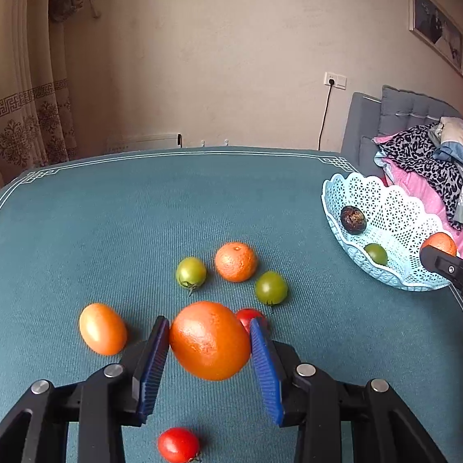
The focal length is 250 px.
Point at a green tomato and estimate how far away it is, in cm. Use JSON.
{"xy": [270, 286], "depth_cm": 21.7}
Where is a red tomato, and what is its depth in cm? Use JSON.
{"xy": [177, 443], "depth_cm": 13.0}
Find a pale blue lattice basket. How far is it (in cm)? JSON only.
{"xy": [399, 224], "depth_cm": 30.7}
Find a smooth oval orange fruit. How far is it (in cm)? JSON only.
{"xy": [102, 329], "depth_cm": 17.3}
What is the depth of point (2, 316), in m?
0.195
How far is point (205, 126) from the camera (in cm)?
128.6
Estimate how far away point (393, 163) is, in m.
1.126
